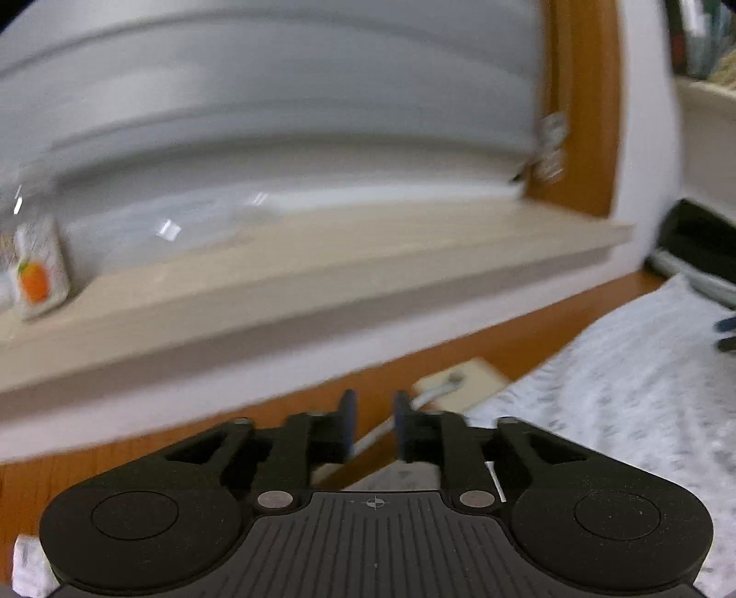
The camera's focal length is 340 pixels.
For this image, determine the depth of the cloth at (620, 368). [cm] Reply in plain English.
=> The distance from the camera to the cloth at (620, 368) is 26.6 centimeters.
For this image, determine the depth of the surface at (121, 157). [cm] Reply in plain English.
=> The distance from the camera to the surface at (121, 157) is 17.3 centimeters.
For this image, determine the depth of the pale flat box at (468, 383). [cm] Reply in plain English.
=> The distance from the camera to the pale flat box at (468, 383) is 26.7 centimeters.
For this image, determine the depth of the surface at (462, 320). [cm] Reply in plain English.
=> The distance from the camera to the surface at (462, 320) is 32.4 centimeters.
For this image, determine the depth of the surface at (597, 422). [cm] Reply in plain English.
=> The distance from the camera to the surface at (597, 422) is 20.3 centimeters.
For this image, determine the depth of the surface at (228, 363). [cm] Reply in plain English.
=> The distance from the camera to the surface at (228, 363) is 22.1 centimeters.
